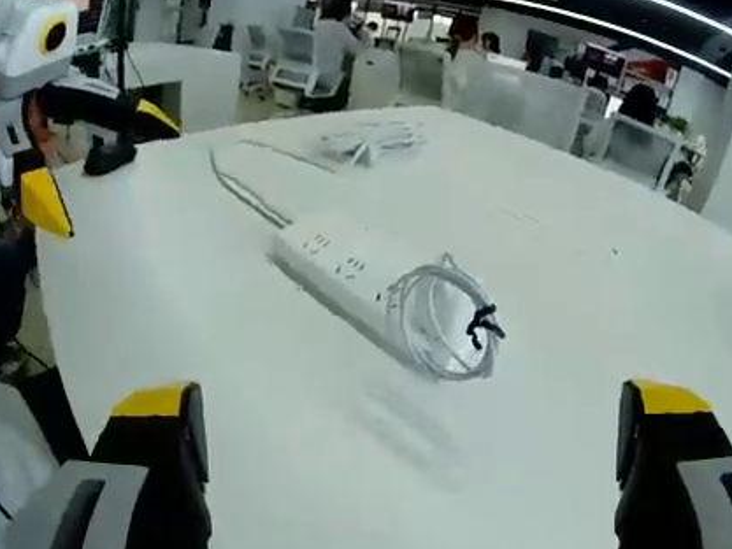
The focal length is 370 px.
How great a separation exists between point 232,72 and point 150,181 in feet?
6.088

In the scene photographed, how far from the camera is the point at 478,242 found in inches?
16.74

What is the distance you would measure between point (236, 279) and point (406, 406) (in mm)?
184

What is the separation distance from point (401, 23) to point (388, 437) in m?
5.257

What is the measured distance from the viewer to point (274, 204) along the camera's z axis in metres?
0.441

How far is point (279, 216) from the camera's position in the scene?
16.41 inches

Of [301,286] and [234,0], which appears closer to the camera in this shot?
[301,286]

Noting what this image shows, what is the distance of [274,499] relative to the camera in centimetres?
17.6

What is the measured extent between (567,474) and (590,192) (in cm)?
64.7

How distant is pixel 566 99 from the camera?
0.985 metres

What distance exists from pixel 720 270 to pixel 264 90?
14.904 feet

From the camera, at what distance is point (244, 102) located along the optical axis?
377.5 centimetres

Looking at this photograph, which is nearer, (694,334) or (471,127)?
(694,334)

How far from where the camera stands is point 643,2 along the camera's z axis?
2901mm

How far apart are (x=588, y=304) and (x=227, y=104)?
2.239 m

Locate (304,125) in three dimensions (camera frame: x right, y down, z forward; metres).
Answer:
(-0.137, -0.312, 0.736)

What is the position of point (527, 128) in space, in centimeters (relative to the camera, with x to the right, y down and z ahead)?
(54.4, -49.1, 110.6)

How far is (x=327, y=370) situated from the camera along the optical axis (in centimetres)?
25.8

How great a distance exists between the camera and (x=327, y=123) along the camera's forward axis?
0.765 metres

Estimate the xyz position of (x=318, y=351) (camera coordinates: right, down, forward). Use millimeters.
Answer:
(-36, 58, 271)

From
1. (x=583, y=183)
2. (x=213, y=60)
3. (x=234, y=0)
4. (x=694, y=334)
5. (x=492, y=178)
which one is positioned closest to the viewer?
(x=694, y=334)

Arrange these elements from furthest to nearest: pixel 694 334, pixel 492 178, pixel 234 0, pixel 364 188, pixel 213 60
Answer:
pixel 234 0 → pixel 213 60 → pixel 492 178 → pixel 364 188 → pixel 694 334

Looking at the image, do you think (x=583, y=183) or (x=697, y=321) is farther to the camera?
(x=583, y=183)
